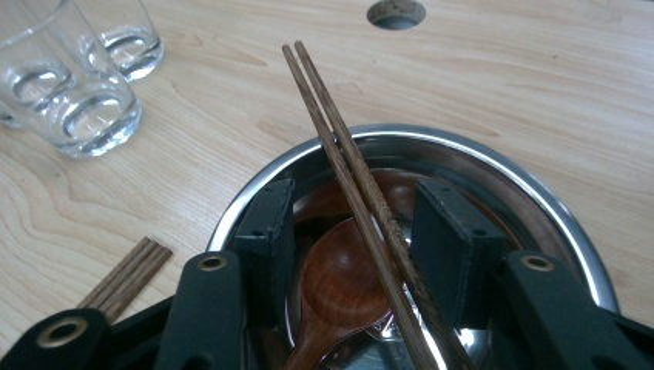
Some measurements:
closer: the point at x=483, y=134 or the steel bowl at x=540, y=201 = the steel bowl at x=540, y=201
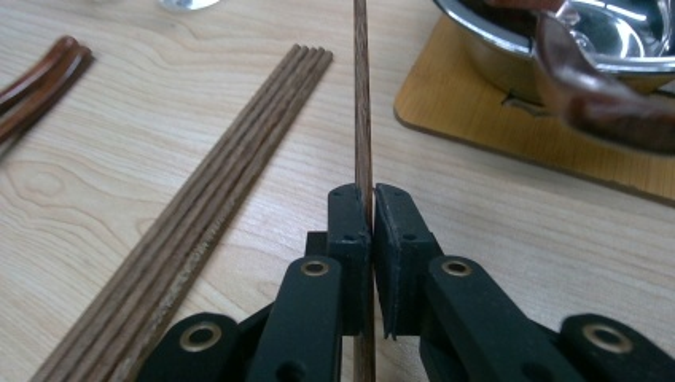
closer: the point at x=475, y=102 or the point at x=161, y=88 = the point at x=475, y=102
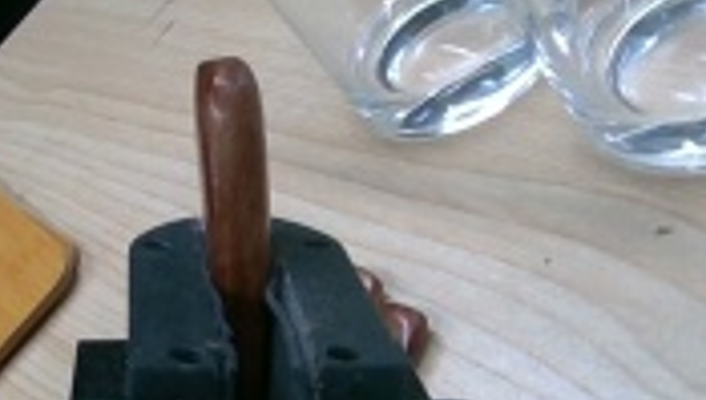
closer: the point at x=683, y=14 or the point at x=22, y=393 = the point at x=683, y=14
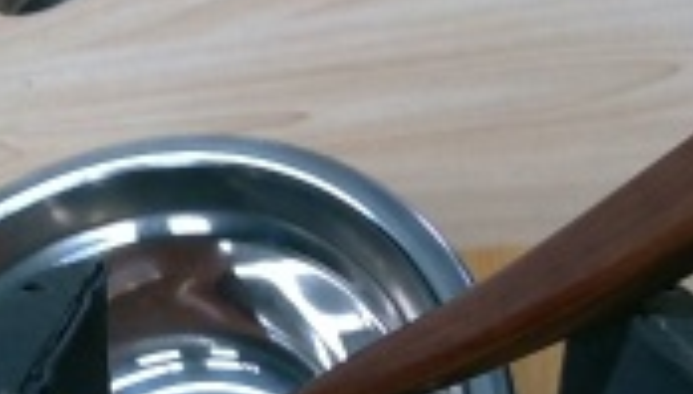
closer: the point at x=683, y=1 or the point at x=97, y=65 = the point at x=683, y=1
